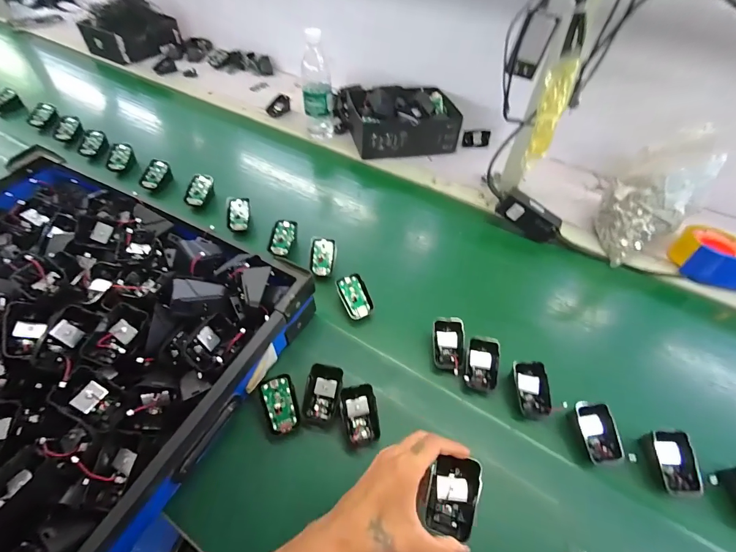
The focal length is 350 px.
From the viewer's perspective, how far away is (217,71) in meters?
1.123

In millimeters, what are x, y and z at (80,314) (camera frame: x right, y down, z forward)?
(-325, 44, 393)

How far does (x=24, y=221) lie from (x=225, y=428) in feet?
1.536

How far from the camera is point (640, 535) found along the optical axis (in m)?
0.502

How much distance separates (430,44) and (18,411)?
1.120 meters

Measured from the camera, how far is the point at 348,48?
102.7 cm

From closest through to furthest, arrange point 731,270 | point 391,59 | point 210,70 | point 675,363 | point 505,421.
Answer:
point 505,421
point 731,270
point 675,363
point 391,59
point 210,70

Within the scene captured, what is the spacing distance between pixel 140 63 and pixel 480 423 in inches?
58.41

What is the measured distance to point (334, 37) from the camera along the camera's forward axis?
1.023 metres

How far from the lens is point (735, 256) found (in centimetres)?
59.9

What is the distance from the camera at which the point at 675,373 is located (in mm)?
730

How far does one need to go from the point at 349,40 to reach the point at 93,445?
43.67 inches

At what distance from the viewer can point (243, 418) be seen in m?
0.454

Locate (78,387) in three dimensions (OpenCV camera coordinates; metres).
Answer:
(-0.308, 0.119, 0.370)

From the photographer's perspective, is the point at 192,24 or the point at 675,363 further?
the point at 192,24

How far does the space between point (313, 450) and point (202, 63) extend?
4.060 feet

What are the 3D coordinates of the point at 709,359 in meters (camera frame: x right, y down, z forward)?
(0.661, 0.162, 0.673)

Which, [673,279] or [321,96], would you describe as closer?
[673,279]

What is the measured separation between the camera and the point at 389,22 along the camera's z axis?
970mm

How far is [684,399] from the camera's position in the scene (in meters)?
0.719

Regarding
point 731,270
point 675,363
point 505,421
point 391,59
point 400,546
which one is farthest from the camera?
point 391,59

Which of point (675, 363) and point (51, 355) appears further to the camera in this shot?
point (675, 363)

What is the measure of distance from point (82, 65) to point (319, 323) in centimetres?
167.1
